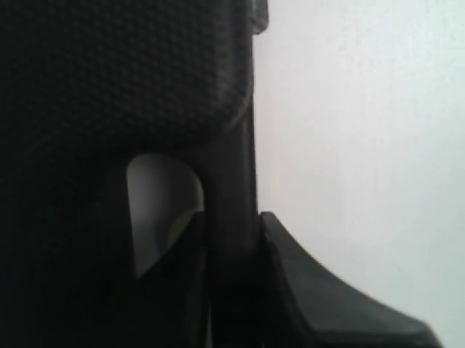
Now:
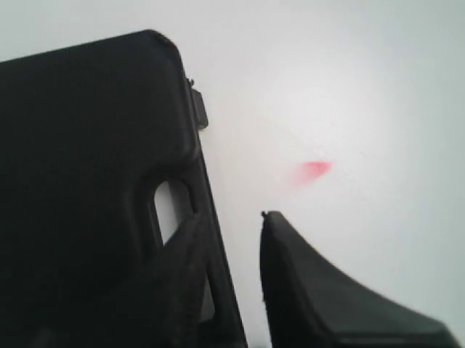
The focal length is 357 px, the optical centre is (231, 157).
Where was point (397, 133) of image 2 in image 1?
out of view
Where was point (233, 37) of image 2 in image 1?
out of view
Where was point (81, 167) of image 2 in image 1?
out of view
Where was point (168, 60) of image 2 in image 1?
out of view
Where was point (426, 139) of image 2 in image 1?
out of view
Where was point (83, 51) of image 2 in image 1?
out of view
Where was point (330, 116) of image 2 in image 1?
out of view
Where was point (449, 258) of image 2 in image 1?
out of view
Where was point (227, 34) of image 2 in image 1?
out of view
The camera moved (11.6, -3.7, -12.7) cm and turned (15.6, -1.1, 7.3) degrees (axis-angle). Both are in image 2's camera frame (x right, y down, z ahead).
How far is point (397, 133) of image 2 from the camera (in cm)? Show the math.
In image 1: out of view, so can't triangulate
Depth: about 26.6 cm
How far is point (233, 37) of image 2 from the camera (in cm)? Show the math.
In image 1: out of view, so can't triangulate
Depth: about 26.6 cm
